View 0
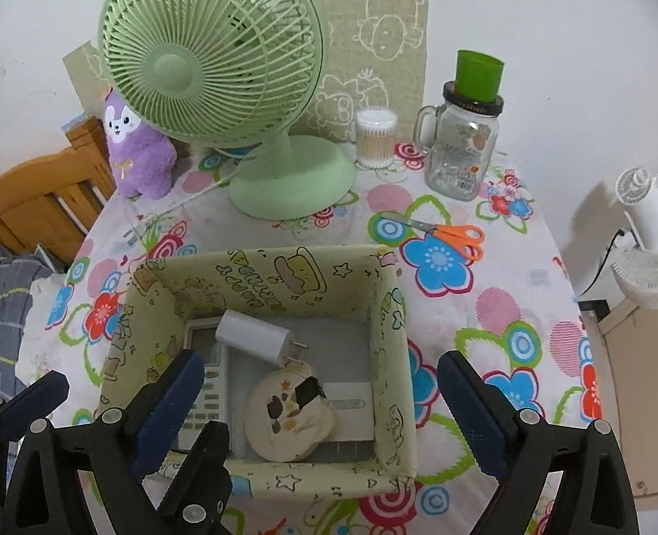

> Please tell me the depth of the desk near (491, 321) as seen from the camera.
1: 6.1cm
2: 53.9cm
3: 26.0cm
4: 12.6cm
3: 26.0cm
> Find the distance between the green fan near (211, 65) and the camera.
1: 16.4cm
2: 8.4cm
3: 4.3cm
1: 16.4cm
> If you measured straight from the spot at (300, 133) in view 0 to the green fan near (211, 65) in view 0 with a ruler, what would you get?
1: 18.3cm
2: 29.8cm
2: 29.8cm
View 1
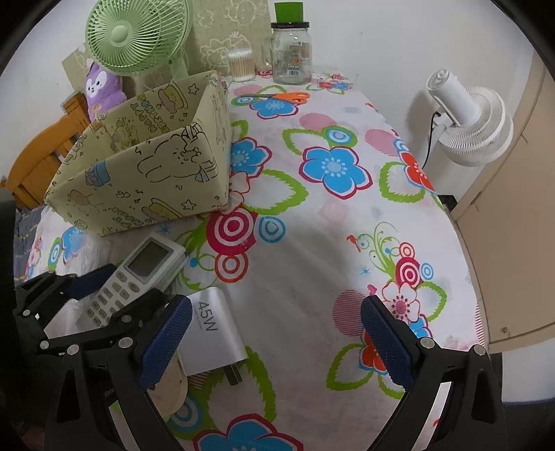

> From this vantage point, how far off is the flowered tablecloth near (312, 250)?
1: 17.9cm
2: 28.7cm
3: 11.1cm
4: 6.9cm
1: 17.9cm
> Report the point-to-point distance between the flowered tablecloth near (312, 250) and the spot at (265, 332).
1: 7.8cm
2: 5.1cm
1: 7.8cm
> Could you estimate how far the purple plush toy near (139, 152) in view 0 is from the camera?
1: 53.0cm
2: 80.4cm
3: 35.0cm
3: 35.0cm
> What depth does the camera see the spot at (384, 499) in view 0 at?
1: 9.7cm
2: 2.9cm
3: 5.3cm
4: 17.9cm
4: 17.9cm
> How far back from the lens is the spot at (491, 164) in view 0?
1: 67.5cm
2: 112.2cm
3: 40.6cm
3: 40.6cm
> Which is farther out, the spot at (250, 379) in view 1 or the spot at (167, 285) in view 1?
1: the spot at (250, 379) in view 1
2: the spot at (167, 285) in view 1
2: the spot at (167, 285) in view 1
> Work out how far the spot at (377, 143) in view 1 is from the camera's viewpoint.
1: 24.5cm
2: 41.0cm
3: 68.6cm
1: 24.5cm
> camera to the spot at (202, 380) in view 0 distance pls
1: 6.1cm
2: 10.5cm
2: 10.5cm
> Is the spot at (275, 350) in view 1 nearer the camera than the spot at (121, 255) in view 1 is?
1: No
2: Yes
2: Yes
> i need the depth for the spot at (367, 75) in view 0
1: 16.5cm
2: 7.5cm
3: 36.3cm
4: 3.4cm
3: 36.3cm
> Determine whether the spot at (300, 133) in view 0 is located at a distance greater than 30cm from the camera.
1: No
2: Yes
2: Yes
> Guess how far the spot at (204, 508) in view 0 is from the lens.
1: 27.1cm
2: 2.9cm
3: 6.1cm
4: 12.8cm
3: 6.1cm
